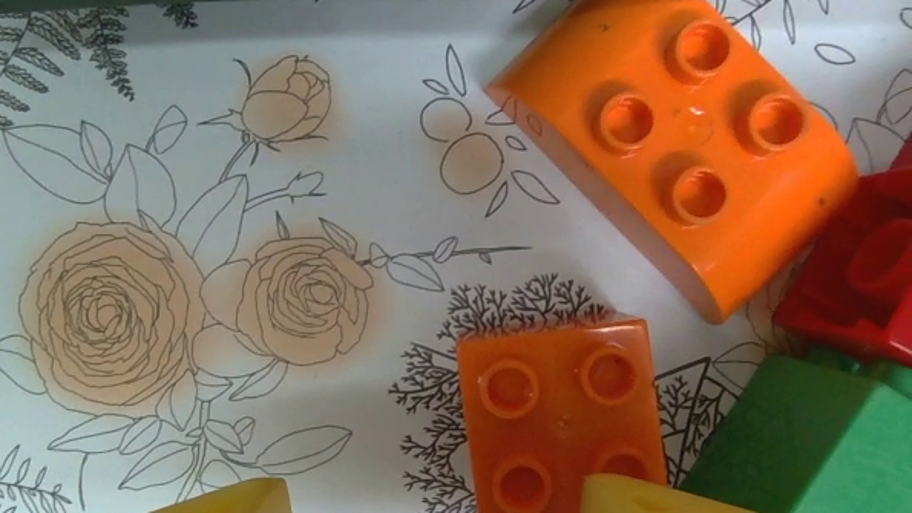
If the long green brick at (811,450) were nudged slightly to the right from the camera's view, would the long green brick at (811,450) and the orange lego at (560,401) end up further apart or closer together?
further apart
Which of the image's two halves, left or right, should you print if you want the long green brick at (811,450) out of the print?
left
